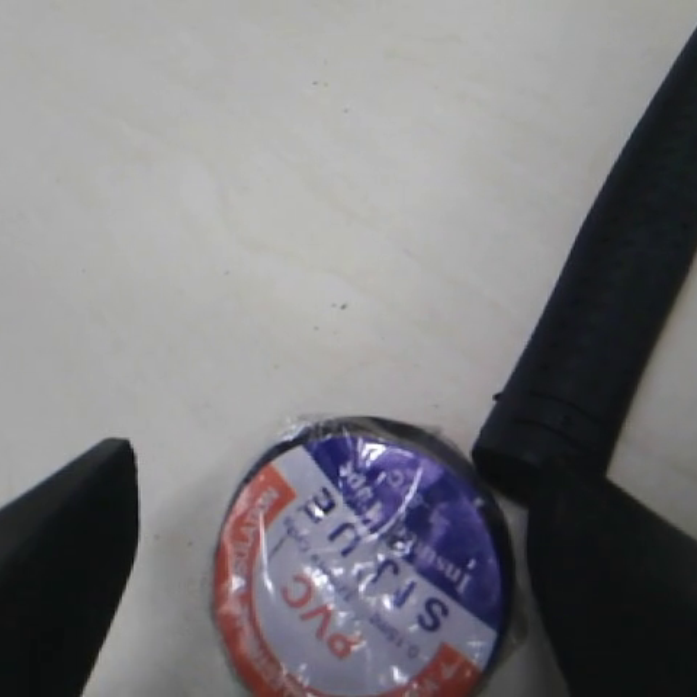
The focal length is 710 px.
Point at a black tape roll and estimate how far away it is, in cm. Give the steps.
Position in the image: (363, 574)
Edge pixels: (214, 558), (510, 558)
Apparent span = 510 - 214 = 296 px
Actual span ≈ 4.7 cm
Depth = focal length × actual span / apparent span = 710 × 4.7 / 296 = 11.3 cm
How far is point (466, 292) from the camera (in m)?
0.161
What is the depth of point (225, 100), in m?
0.195
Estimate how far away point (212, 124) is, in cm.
19.2
